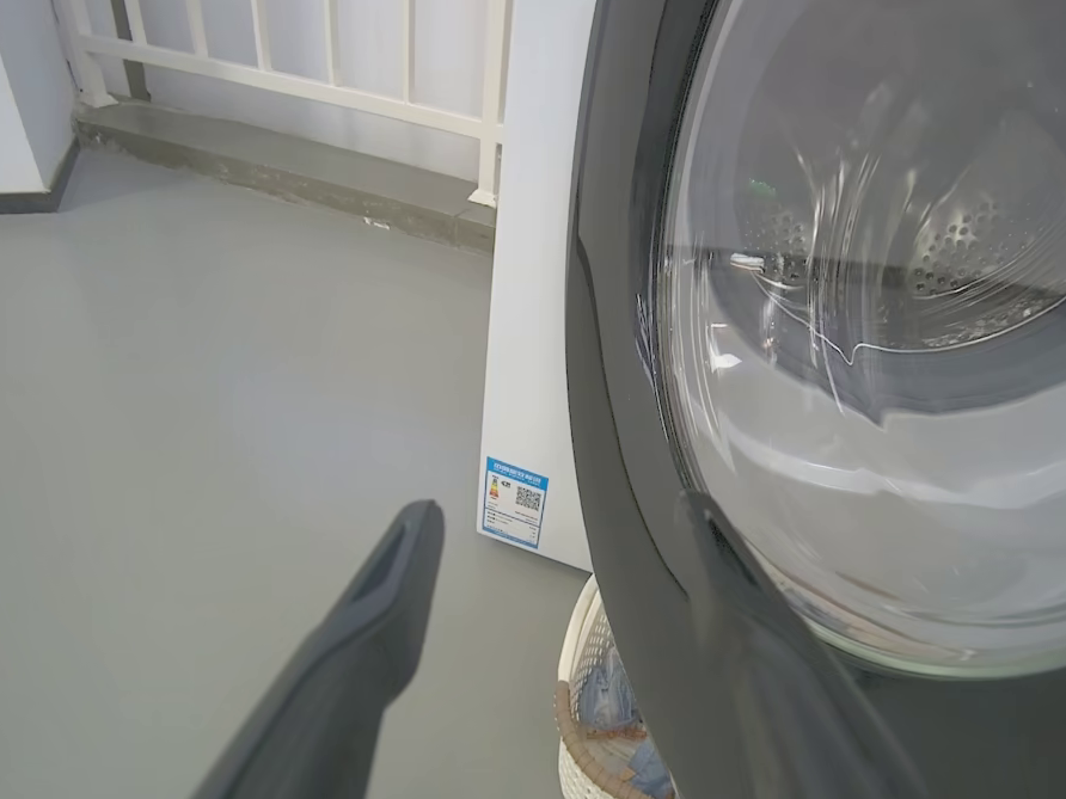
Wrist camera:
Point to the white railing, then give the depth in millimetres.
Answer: (290,86), 1162 mm
